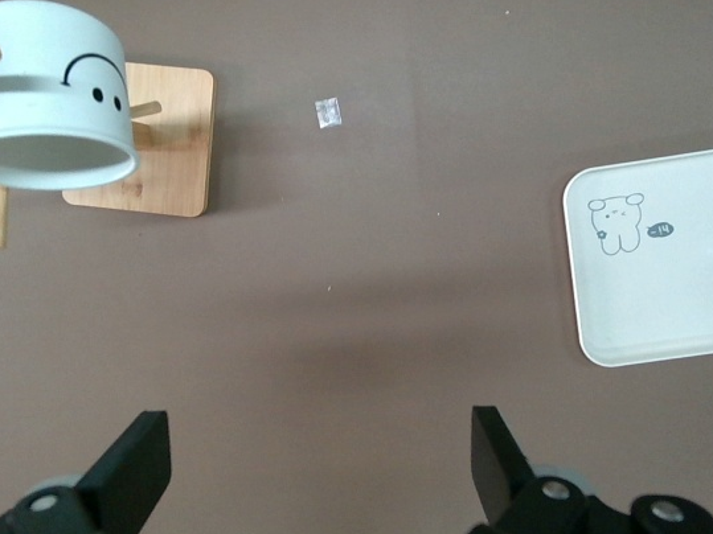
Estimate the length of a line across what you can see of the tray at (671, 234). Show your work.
True size ≈ 21.7 cm
Edges: (665, 158), (692, 354)
Apparent size = √((692 − 665)² + (354 − 158)²) = 198 px
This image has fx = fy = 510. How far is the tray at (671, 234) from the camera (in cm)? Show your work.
Distance from the camera = focal length × true size / apparent size = 510 × 21.7 / 198 = 55.9 cm
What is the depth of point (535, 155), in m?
0.546
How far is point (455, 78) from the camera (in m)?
0.543
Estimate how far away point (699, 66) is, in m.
0.531
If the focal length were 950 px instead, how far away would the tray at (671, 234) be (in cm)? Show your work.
Distance from the camera = focal length × true size / apparent size = 950 × 21.7 / 198 = 104.1 cm
